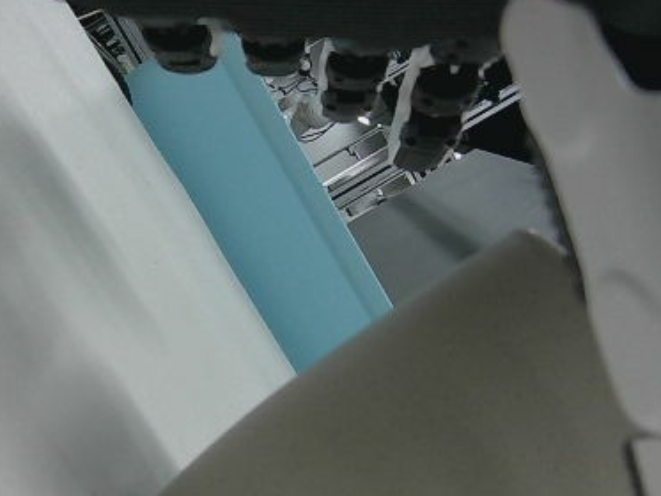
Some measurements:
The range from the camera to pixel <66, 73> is 0.397 meters.
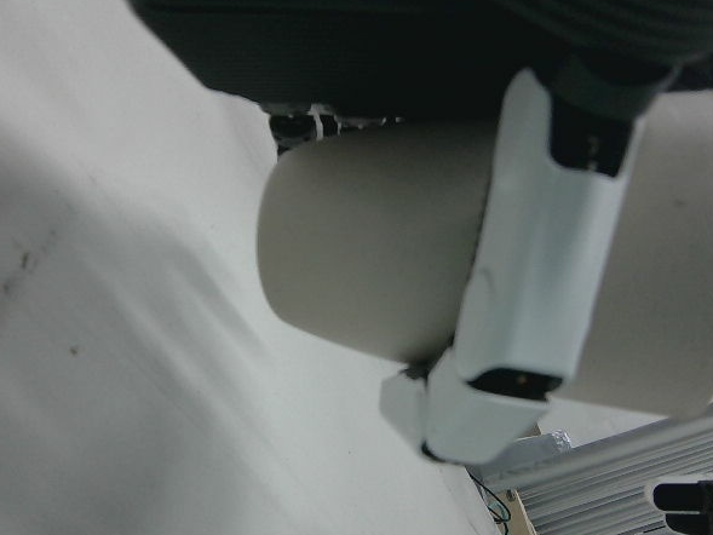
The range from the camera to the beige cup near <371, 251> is 0.111 meters.
